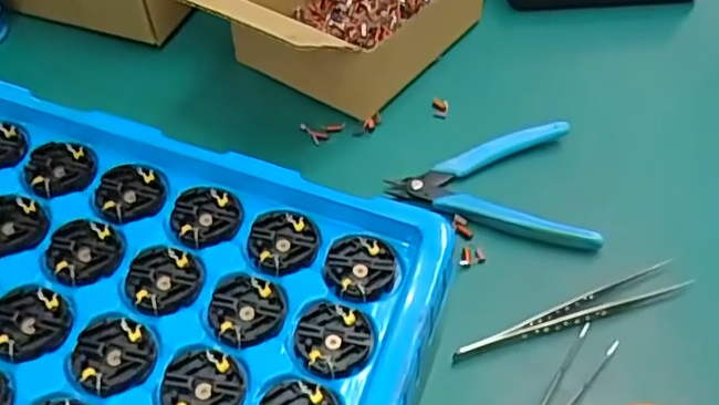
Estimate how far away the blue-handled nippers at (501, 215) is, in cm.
40.7
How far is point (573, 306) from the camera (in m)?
0.339
